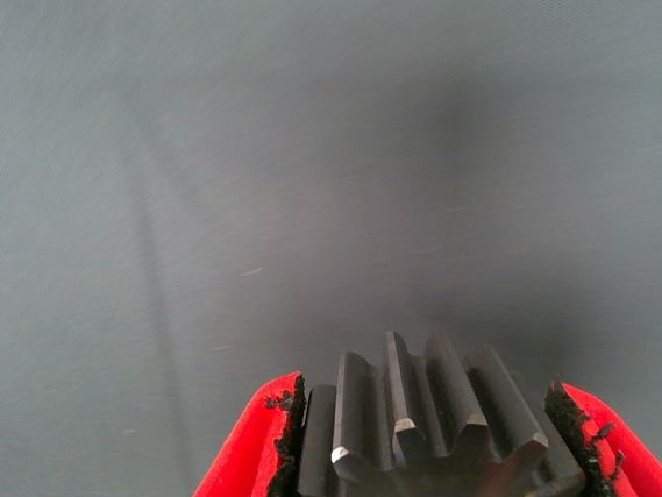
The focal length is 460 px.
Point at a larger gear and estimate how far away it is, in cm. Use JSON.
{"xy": [431, 459], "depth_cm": 6.6}
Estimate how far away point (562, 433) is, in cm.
8.1
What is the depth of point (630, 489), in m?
0.066
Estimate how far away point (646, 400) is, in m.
0.156
